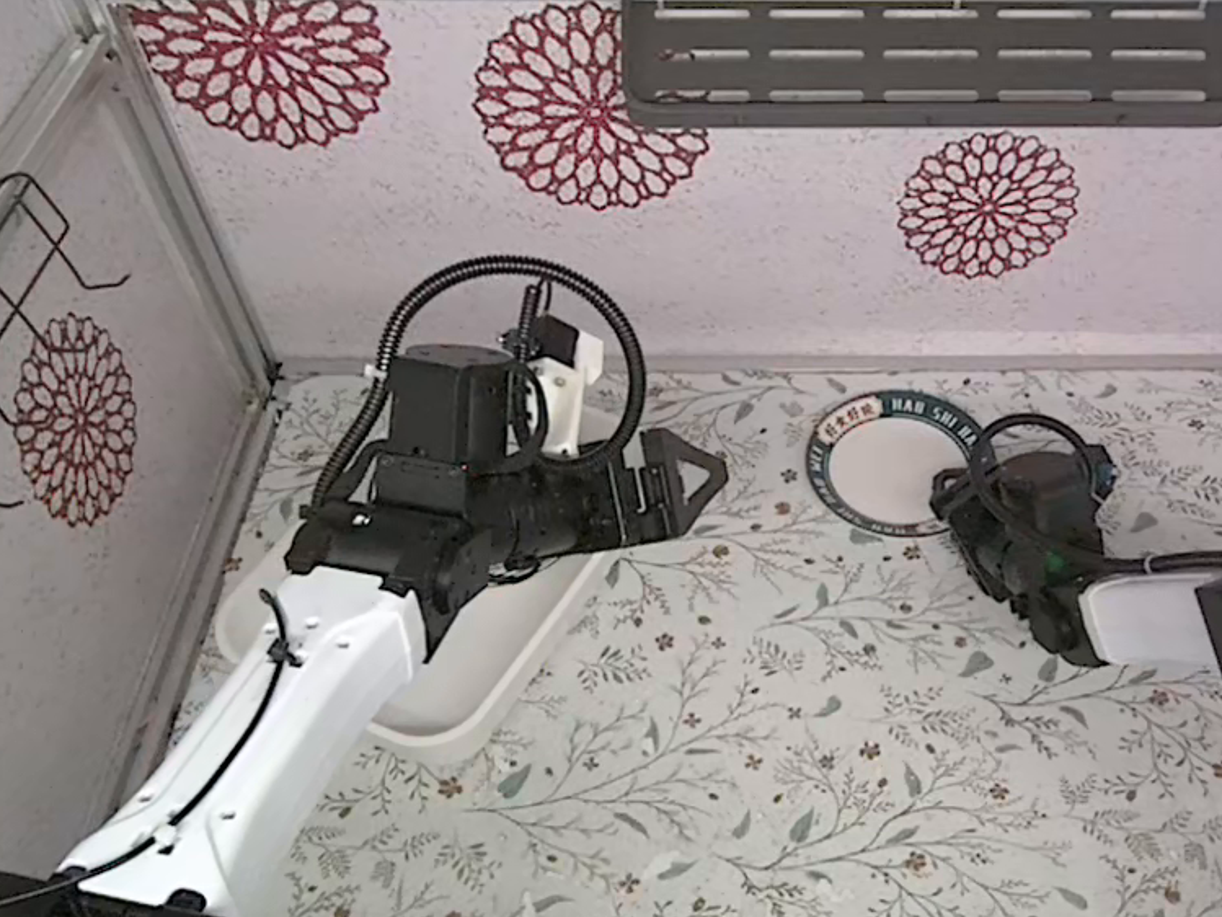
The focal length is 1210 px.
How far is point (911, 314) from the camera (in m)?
1.253
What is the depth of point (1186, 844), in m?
0.926
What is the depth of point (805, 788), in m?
0.950
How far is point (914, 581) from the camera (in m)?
1.079
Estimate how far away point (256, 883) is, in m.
0.470
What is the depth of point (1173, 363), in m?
1.275
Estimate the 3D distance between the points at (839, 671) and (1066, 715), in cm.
18.9
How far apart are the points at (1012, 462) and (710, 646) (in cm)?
30.6
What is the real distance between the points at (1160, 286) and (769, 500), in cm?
45.6
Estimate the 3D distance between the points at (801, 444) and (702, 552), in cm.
15.5
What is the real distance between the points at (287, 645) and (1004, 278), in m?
0.872
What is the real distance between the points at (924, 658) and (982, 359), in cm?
38.9
